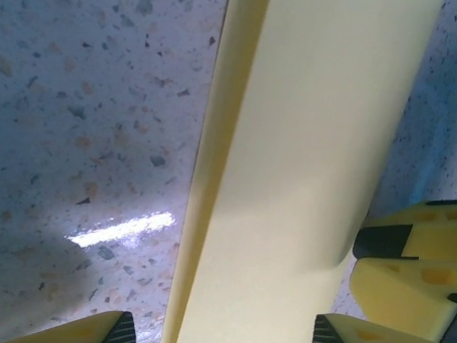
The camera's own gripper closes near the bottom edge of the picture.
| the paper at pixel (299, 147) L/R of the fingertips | right |
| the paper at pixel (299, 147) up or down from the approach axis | up |
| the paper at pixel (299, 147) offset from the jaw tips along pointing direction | 51 millimetres |
